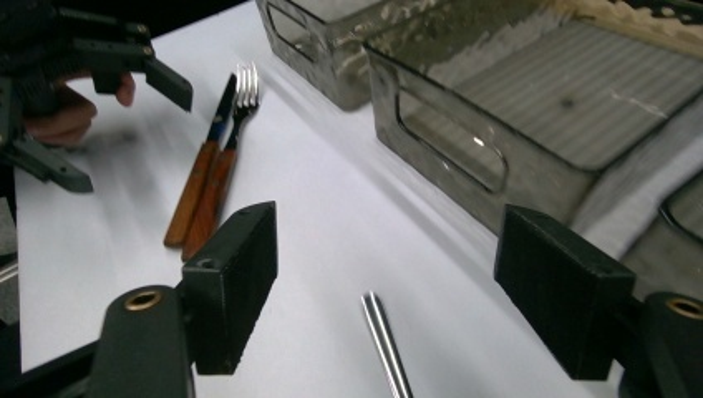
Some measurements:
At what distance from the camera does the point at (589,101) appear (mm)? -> 270 millimetres
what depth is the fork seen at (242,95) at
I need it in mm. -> 340 millimetres
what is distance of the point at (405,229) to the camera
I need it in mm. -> 222 millimetres
